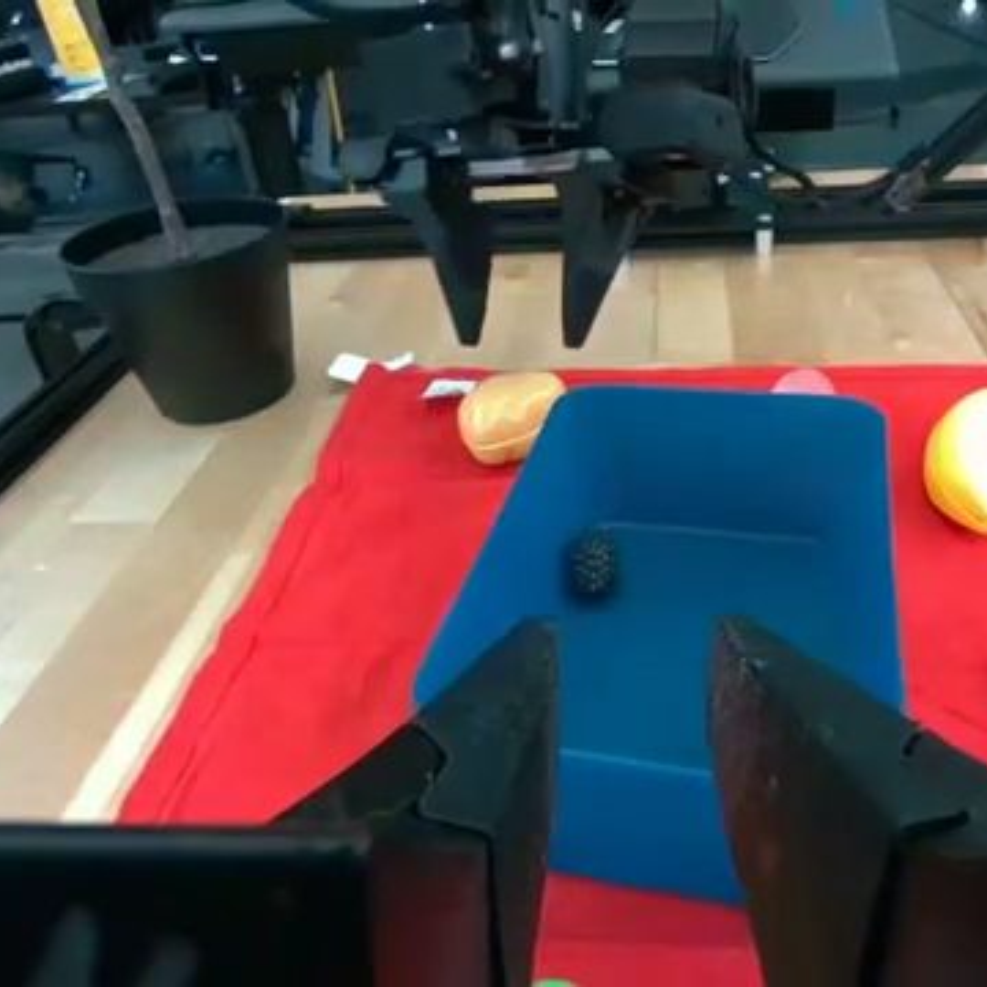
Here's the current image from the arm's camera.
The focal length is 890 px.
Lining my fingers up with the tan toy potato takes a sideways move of 0.037 metres left.
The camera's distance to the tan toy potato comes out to 0.429 metres.
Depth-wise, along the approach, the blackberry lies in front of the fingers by 0.225 metres.
